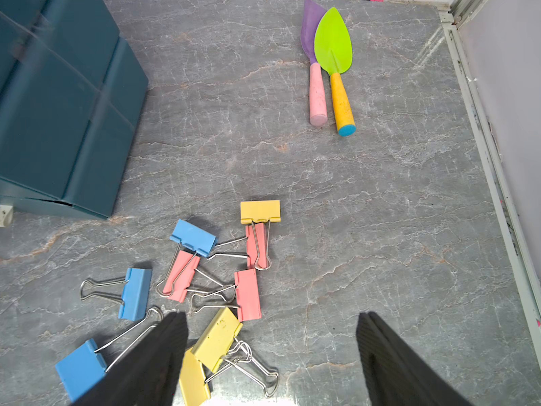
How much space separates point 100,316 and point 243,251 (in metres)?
0.176

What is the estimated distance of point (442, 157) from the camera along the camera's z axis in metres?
0.352

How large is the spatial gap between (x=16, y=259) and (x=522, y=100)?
2.402 ft

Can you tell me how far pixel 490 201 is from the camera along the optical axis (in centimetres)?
33.8

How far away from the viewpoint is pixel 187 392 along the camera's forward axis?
0.236 metres

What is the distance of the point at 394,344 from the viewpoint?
0.252 feet

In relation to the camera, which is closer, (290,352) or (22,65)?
(22,65)

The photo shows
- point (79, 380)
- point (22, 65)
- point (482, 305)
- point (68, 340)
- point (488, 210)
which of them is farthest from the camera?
point (488, 210)

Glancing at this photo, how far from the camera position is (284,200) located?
31.5 cm

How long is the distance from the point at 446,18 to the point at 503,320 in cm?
51.5

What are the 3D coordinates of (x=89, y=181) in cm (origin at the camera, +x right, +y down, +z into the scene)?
(-20.5, -2.3, 25.7)

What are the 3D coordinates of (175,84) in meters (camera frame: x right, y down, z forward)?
(-0.149, -0.175, 0.356)

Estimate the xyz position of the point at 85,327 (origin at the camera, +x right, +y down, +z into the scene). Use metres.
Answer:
(-0.210, 0.132, 0.261)

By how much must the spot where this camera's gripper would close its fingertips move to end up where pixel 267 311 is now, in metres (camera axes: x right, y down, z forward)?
(-0.004, 0.073, 0.180)

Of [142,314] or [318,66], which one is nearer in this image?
[142,314]

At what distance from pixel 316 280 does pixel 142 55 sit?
42.2cm

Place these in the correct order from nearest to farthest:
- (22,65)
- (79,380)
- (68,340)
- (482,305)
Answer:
(22,65)
(79,380)
(68,340)
(482,305)

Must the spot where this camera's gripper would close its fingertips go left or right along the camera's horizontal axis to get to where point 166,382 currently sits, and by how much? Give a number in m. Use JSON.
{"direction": "left", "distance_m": 0.039}

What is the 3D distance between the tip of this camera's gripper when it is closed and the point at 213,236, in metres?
0.194

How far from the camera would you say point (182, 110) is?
0.344m

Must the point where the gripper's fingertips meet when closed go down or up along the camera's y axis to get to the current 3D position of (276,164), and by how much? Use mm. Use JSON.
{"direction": "up", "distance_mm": 101}

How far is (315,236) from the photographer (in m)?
0.304

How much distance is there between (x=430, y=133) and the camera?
0.363 meters

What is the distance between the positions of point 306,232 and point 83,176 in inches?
10.54

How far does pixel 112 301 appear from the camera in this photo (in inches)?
10.59

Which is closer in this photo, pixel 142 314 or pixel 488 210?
pixel 142 314

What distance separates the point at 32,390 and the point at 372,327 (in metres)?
0.356
